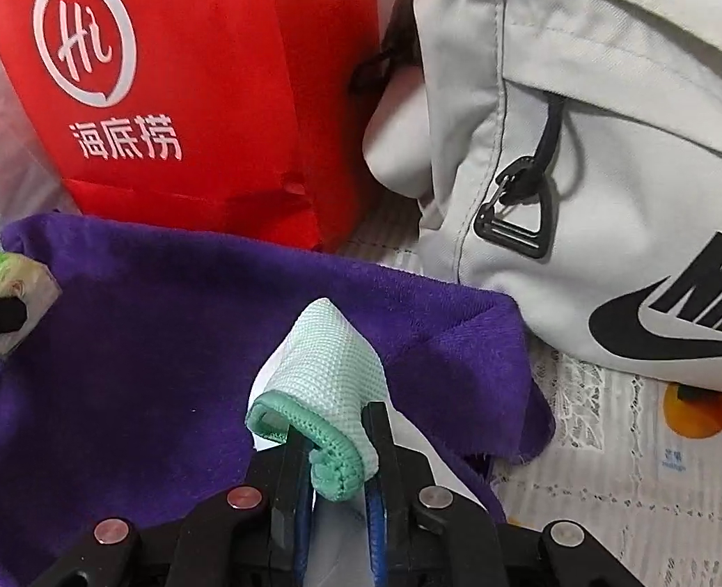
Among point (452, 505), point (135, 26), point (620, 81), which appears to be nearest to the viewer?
point (452, 505)

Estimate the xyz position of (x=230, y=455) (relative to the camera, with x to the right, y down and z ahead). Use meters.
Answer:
(-0.058, 0.073, 0.176)

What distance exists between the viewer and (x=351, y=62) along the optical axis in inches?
7.89

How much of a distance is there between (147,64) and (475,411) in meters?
0.21

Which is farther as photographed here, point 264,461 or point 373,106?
point 373,106

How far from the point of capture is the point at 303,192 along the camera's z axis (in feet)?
0.66

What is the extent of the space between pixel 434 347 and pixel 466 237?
50mm

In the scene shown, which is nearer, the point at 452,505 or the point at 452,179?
the point at 452,505

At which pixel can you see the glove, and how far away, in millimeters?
[323,361], 112 millimeters

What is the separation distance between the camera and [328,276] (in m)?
0.20

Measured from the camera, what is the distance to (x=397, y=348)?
191 mm

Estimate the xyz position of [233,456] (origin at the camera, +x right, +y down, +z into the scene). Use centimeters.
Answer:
(-5.7, 7.3, 17.6)

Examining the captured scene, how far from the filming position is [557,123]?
139mm

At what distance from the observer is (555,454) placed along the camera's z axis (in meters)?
0.17

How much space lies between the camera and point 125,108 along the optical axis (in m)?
0.18

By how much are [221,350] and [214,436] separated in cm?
4.8

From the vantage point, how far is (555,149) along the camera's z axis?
14.5 cm

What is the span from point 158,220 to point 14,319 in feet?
0.36
